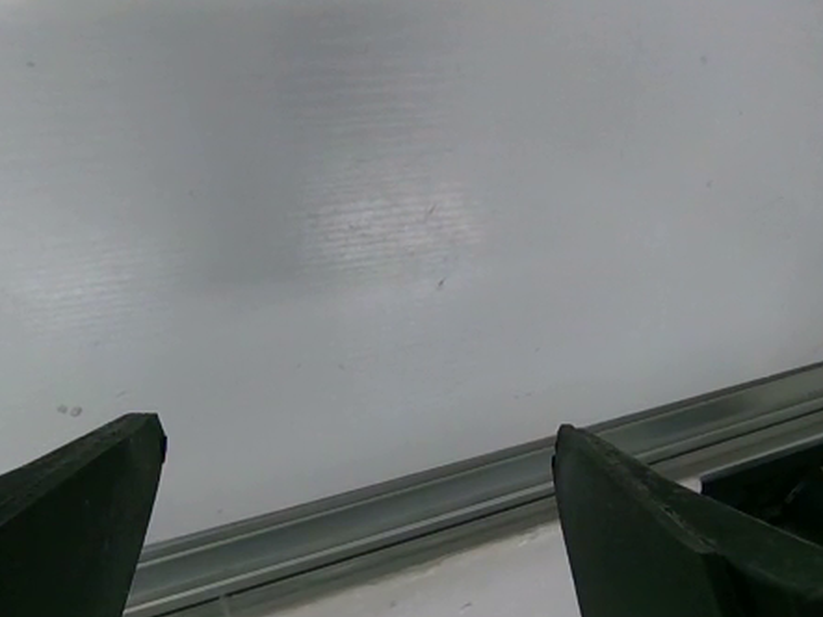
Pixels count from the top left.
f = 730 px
Are the gripper fingertips closer than 18 cm to the metal rail? Answer in JSON.
=> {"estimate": false}
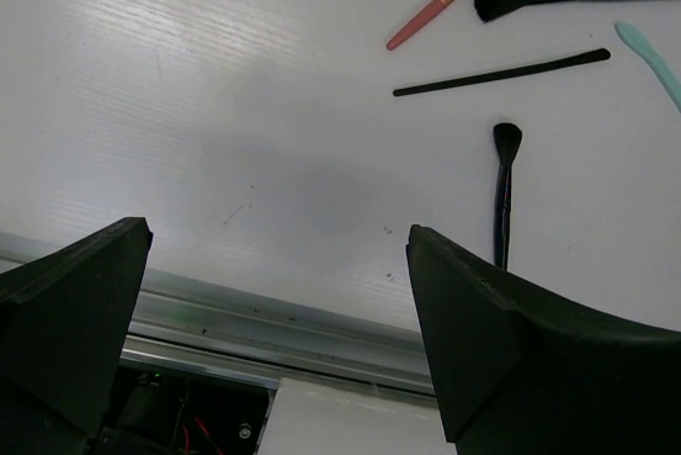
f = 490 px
Are the gripper fingertips closer than 50 cm to the thin black pencil? Answer in JSON.
=> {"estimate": true}
